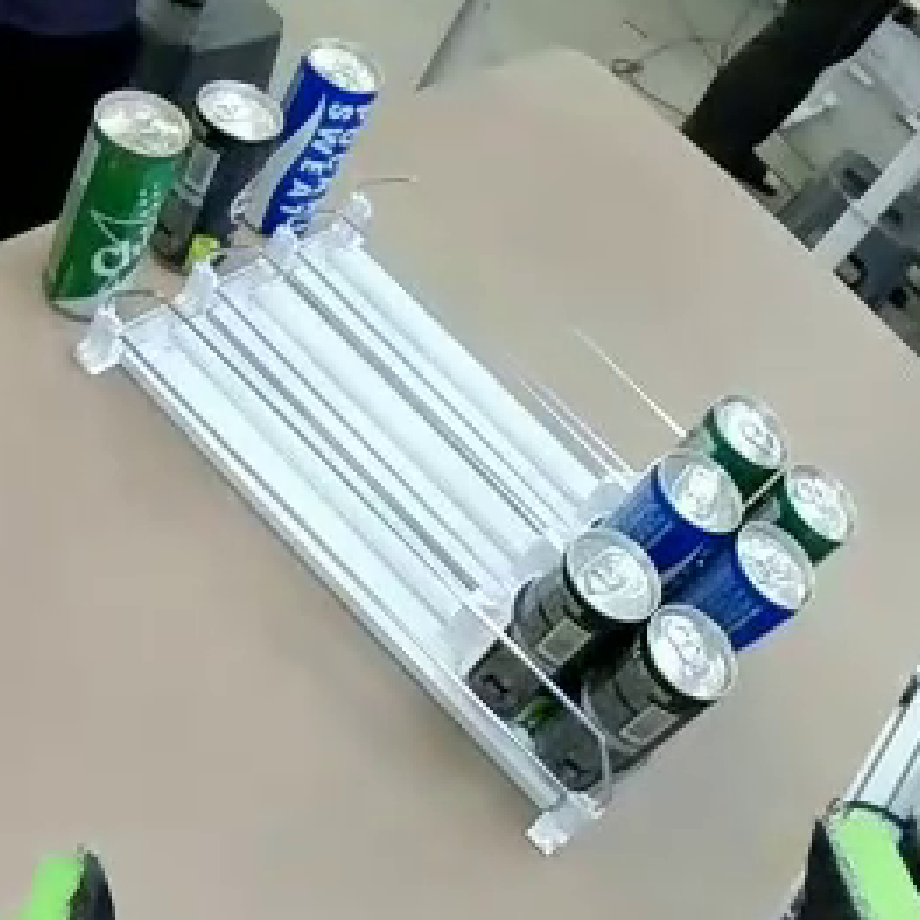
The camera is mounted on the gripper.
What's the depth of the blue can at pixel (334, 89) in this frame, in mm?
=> 740 mm from the camera.
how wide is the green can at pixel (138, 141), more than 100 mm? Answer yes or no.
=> No.
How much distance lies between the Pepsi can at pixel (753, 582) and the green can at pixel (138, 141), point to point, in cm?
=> They're about 38.3 cm apart.
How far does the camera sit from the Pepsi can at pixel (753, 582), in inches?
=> Estimated at 24.0 in.
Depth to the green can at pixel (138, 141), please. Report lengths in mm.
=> It's roughly 626 mm from the lens.
